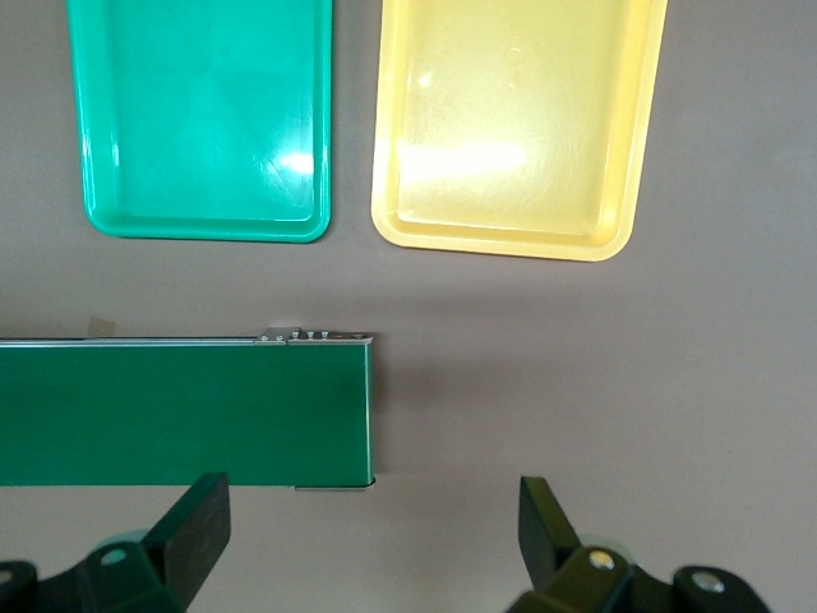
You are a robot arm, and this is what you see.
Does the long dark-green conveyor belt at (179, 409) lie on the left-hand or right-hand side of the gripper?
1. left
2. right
1
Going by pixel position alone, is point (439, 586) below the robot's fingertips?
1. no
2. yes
2
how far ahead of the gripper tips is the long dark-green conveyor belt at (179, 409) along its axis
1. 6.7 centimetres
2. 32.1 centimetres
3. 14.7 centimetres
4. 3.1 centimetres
2
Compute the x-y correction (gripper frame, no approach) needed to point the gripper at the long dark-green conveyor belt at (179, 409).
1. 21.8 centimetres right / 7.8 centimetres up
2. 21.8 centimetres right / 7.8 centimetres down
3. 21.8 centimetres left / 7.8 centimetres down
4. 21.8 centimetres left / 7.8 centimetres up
3
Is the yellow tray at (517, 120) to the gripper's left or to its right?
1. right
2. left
1
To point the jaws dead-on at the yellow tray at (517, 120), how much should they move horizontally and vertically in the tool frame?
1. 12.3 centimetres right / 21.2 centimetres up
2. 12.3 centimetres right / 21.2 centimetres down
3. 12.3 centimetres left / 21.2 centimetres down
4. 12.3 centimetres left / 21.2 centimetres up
1
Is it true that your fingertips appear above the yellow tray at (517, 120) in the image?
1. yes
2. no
2
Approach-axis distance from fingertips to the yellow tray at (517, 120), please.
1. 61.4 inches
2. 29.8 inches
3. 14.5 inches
3
